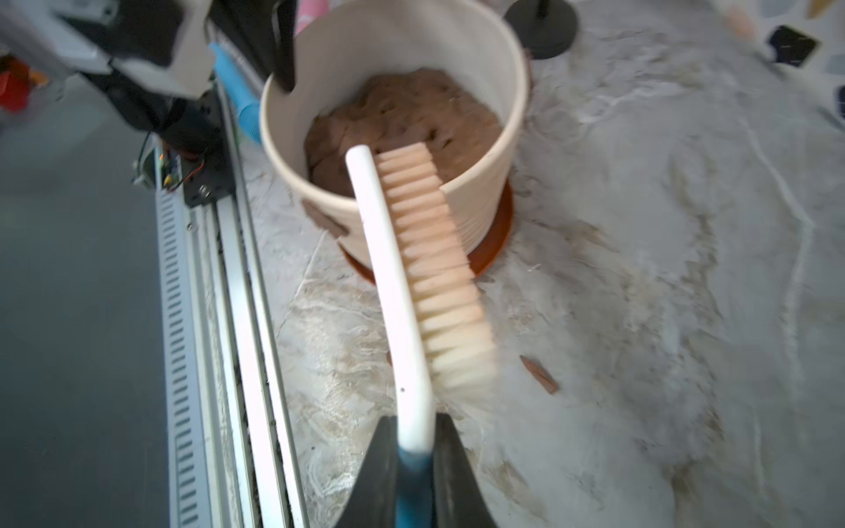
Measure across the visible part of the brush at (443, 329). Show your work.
Actual size ~ 2.8 cm
Endpoints: (387, 337), (487, 323)
Size in pixels = sqrt((487 - 387)**2 + (337 - 323)**2) = 101 px
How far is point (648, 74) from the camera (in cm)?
40.3
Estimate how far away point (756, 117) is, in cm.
36.3
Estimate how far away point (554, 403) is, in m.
0.29
